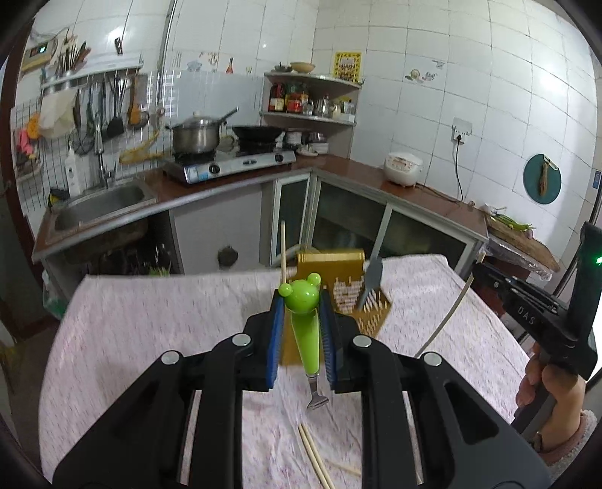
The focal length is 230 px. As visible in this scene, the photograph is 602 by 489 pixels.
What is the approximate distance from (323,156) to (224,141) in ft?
2.57

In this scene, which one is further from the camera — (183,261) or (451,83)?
(451,83)

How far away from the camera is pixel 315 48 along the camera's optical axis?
157.8cm

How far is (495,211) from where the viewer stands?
1156 mm

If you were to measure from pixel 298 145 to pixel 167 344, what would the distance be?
1727mm

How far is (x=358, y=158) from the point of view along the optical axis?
5.813 ft

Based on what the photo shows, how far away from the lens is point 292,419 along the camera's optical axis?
10.04 inches

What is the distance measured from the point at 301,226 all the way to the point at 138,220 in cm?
107.2

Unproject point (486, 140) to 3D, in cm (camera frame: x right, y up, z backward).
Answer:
(124.6, 67.2, -107.9)

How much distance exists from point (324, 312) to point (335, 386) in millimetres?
40

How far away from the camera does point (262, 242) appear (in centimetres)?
144.8

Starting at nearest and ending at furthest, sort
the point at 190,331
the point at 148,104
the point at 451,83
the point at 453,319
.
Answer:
1. the point at 190,331
2. the point at 453,319
3. the point at 148,104
4. the point at 451,83

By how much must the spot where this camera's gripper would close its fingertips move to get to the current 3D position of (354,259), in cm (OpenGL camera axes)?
(8.2, 0.6, -21.3)

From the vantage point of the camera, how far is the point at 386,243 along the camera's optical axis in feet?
4.22

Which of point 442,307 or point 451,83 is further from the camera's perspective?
point 451,83

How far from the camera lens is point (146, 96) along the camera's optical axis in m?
0.86

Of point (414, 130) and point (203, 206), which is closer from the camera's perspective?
point (203, 206)

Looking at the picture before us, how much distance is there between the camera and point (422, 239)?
1.16 metres

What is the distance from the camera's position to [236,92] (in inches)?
52.70

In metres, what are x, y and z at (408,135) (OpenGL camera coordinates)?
(0.788, 0.766, -1.444)

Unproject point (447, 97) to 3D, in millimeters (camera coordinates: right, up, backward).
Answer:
(1017, 985, -1140)

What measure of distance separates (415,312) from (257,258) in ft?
3.82

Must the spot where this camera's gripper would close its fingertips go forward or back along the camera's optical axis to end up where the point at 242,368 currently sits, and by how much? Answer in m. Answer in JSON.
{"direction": "back", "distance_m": 0.062}

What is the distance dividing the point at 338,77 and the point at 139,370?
7.001 ft

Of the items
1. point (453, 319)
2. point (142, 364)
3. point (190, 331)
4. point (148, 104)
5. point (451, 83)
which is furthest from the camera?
point (451, 83)

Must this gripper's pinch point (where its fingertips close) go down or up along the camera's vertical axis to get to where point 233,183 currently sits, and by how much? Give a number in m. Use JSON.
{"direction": "up", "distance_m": 0.290}

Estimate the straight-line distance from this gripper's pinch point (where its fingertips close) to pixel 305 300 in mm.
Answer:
14
